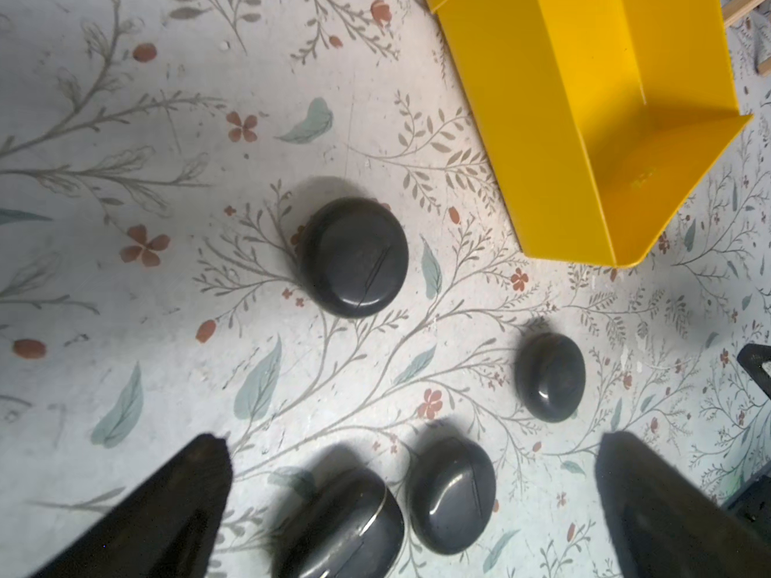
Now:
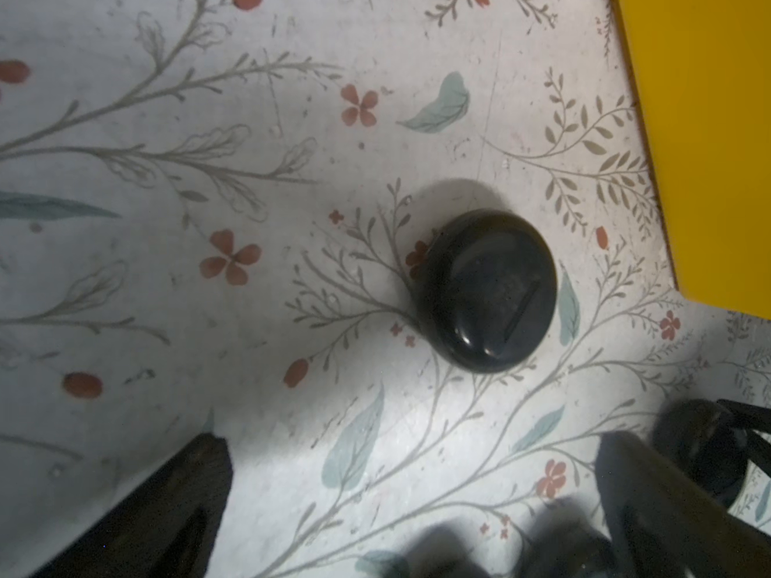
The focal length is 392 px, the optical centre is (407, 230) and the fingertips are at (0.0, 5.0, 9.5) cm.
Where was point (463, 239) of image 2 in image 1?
[328, 219]
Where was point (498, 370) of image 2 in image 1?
[369, 318]
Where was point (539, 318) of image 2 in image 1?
[393, 274]
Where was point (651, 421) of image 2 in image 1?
[511, 354]
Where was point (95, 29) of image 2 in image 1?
[24, 83]
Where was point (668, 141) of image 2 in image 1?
[495, 139]
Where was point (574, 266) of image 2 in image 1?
[433, 238]
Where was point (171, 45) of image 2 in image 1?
[85, 91]
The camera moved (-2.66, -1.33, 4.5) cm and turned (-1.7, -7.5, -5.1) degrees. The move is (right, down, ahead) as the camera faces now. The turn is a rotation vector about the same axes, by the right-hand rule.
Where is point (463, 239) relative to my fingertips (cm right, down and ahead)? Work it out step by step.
Same point in image 1: (328, 219)
Lens distortion: small
With the camera's turn undone = (328, 219) rotated by (1.7, 7.5, 5.1) degrees = (382, 203)
Disparity in x = 382 - 463 = -81 px
Pixels from centre = 382 - 407 = -25 px
Depth = (focal length * move right - pixels from centre * move ahead) / disparity = (392 * (-2.66) - (-25) * 4.5) / (-81) = (-1042.72 - (-112.5)) / (-81) = -930.22 / (-81) = 11.5 cm
Right of the camera = (x - centre x) * depth / focal length = (463 - 407) * 11.5 / 392 = 1.6 cm
Down from the camera = (y - centre y) * depth / focal length = (239 - 230) * 11.5 / 392 = 0.3 cm
From the fingertips = (right, down, depth) - fingertips = (1.6, 0.3, 11.5) - (0.0, 5.0, 9.5) = (1.6, -4.7, 2.0) cm
Would the fingertips close on that exact spot? no
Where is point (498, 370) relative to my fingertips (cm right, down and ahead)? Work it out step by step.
Same point in image 1: (369, 318)
Lens distortion: small
With the camera's turn undone = (369, 318) rotated by (1.7, 7.5, 5.1) degrees = (413, 304)
Disparity in x = 413 - 498 = -85 px
Pixels from centre = 413 - 407 = 6 px
Depth = (focal length * move right - pixels from centre * move ahead) / disparity = (392 * (-2.66) - 6 * 4.5) / (-85) = (-1042.72 - 27) / (-85) = -1069.72 / (-85) = 12.6 cm
Right of the camera: about 2.9 cm
Down from the camera: about 4.2 cm
From the fingertips = (right, down, depth) - fingertips = (2.9, 4.2, 12.6) - (0.0, 5.0, 9.5) = (2.9, -0.8, 3.1) cm
Would the fingertips close on that exact spot? no
